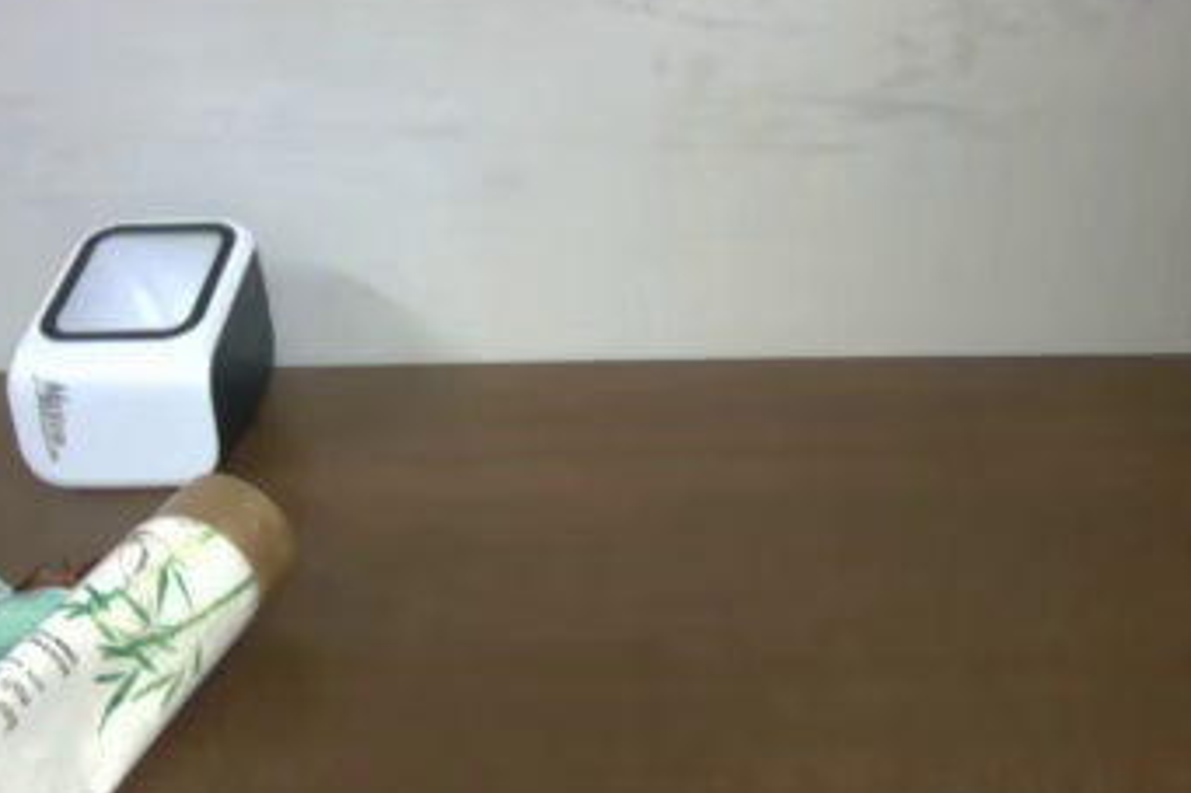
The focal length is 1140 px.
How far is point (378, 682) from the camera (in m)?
0.389
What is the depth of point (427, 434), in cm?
55.9
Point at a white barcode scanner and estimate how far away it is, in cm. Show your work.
Location: (141, 358)
Endpoints: (17, 362), (275, 348)
Span in pixels = √((275 - 17)² + (362 - 348)²) = 258 px
True span ≈ 12.2 cm
Depth = focal length × true span / span in pixels = 1140 × 12.2 / 258 = 53.9 cm
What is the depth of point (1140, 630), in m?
0.409
